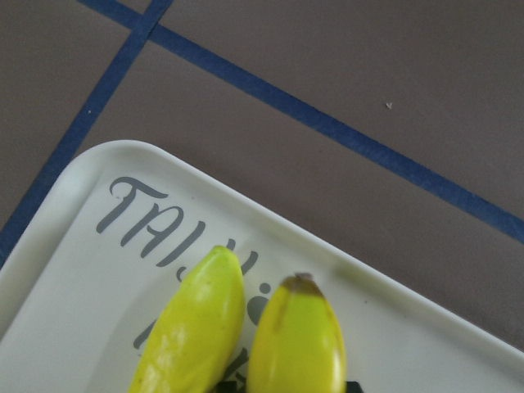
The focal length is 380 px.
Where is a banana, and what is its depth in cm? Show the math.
Location: (195, 333)
Edge pixels: (161, 313), (236, 344)
Size in the image = √((236 - 161)² + (344 - 313)²) = 81 px
Actual size ≈ 3.2 cm
Distance = focal length · actual size / size in the image = 380 · 3.2 / 81 = 15.0 cm
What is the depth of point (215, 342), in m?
0.143
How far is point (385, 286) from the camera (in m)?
0.169
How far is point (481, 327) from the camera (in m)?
0.169
